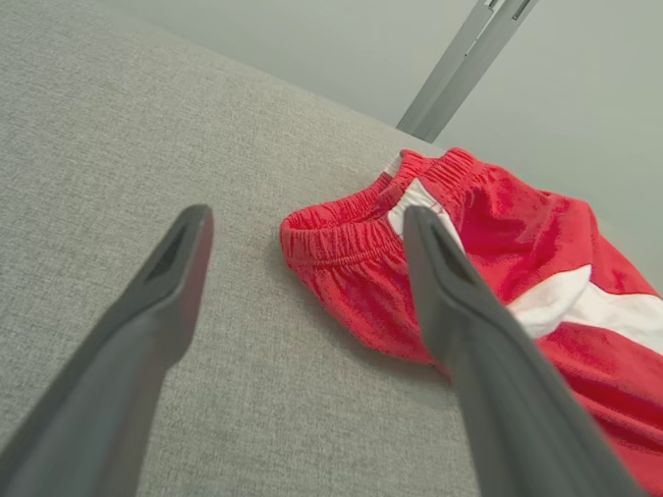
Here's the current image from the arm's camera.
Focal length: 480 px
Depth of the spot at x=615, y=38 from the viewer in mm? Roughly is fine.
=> 692 millimetres.
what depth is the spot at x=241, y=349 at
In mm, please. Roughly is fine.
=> 205 millimetres.
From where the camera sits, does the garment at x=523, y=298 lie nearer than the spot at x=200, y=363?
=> Nope.
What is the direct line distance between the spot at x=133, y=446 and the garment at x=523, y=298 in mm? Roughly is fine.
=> 210 millimetres.
